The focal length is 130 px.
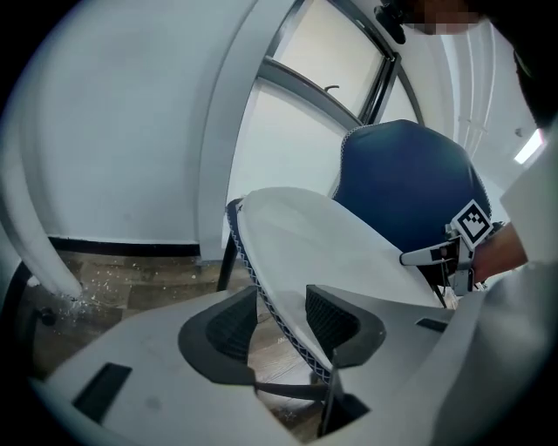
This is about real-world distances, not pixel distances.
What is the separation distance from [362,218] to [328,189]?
76.2 cm

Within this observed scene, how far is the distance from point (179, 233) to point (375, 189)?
714 mm

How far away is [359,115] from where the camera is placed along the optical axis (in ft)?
2.44

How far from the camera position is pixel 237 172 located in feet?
2.30

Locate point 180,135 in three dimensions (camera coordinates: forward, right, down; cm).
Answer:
(27.0, -27.5, -24.2)

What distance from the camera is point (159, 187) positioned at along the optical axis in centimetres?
32.9

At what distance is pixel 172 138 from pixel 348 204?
1.880 feet

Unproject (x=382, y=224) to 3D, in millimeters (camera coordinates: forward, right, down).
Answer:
(334, 304, 3)

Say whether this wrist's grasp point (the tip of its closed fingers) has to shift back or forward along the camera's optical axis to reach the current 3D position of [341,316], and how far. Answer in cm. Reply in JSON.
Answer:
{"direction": "back", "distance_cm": 5.5}

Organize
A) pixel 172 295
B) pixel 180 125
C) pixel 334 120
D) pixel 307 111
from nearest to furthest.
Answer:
pixel 180 125, pixel 172 295, pixel 307 111, pixel 334 120

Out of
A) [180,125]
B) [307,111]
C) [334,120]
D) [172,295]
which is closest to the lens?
[180,125]

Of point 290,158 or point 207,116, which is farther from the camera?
point 290,158

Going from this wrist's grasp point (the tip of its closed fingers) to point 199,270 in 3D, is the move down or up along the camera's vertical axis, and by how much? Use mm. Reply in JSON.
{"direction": "down", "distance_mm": 159}

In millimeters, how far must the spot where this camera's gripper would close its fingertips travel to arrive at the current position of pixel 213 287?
535

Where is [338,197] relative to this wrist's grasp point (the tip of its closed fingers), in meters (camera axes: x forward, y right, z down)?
(0.326, 0.198, -0.145)

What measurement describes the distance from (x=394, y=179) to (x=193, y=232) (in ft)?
2.36

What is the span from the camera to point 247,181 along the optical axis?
76.1 cm

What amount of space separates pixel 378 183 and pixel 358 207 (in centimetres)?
9.7

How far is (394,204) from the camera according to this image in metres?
0.30

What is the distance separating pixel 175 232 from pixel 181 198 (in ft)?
0.53

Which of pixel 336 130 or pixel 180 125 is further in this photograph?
pixel 336 130

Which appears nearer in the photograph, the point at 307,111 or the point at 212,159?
the point at 212,159

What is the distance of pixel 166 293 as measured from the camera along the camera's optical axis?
1.279 ft

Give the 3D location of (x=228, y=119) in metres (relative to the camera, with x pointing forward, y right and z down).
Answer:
(0.295, -0.141, -0.286)

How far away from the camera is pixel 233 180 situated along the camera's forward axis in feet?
2.37

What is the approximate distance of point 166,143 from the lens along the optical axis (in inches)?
10.41

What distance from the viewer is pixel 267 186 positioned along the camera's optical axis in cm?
83.8
